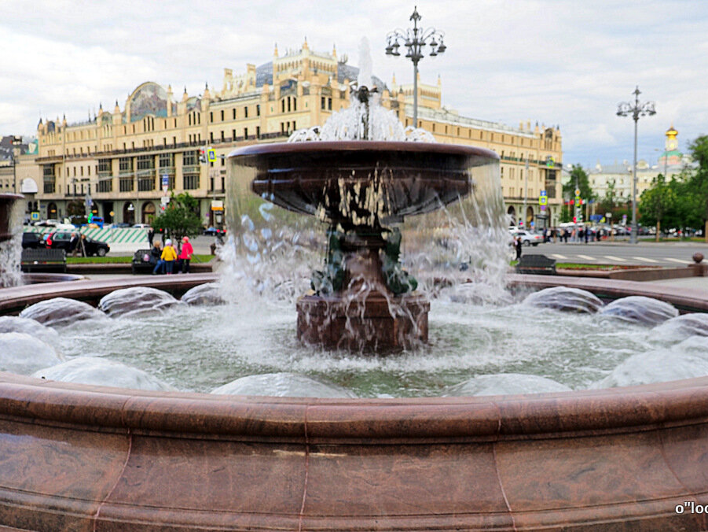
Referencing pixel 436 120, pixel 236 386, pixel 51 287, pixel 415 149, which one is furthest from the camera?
pixel 436 120

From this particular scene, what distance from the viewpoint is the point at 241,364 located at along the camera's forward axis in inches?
225

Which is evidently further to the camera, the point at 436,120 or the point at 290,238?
the point at 436,120

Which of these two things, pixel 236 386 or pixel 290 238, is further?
pixel 290 238

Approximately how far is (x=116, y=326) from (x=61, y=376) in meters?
3.56

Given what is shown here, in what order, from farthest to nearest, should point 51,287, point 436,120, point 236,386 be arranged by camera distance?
point 436,120
point 51,287
point 236,386

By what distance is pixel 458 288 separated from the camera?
35.1 ft

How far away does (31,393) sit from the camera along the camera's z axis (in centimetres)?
316

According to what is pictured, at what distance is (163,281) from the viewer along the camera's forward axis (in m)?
9.70

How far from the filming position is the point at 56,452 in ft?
10.1

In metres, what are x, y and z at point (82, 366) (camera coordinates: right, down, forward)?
(-1.60, 0.59, 4.10)

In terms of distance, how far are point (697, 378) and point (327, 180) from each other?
3.21 meters

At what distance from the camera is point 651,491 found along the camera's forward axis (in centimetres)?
290

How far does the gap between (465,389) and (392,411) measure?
114 cm

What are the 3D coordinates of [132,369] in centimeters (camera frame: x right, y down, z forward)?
(-130, 61, 408)

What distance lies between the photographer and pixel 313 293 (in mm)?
6772

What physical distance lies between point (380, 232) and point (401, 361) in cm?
131

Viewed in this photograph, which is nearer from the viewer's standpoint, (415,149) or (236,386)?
(236,386)

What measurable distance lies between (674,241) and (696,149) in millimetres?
9122

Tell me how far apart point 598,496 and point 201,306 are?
696 centimetres

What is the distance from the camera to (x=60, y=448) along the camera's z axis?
3089 mm

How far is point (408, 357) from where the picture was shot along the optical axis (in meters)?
6.01

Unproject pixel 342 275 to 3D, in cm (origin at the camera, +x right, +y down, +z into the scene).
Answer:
(-11, 9, 643)
